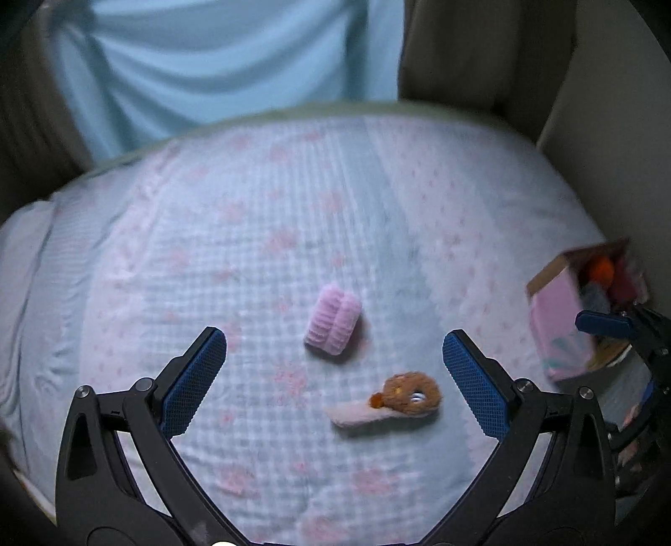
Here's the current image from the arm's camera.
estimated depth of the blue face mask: Blue face mask not visible
pixel of the pink-dotted bedspread: column 294, row 219
